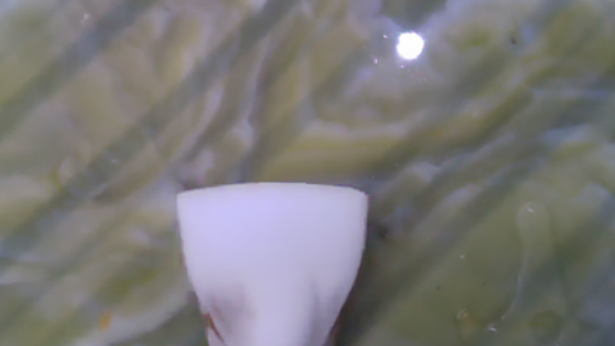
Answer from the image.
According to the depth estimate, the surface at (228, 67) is 27.4 cm from the camera.
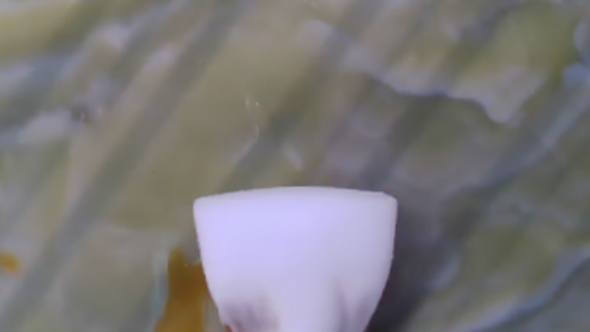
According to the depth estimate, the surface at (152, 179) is 26.9 cm from the camera.
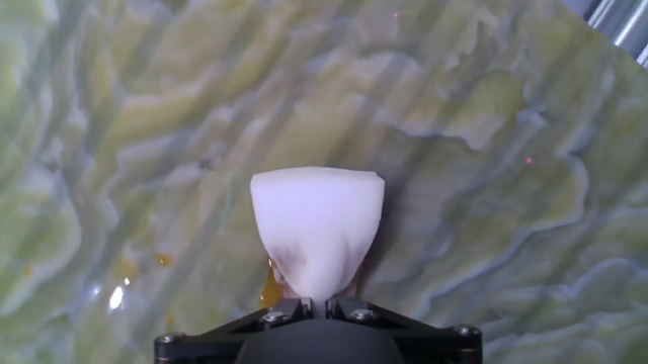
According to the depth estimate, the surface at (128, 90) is 24.6 cm from the camera.
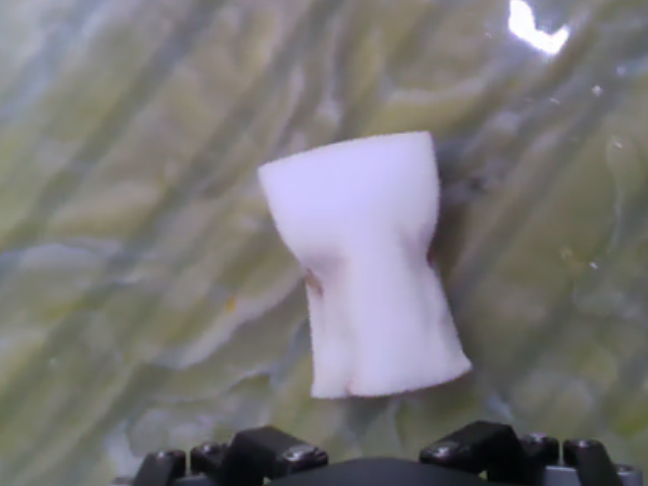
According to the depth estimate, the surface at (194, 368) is 32.5 cm from the camera.
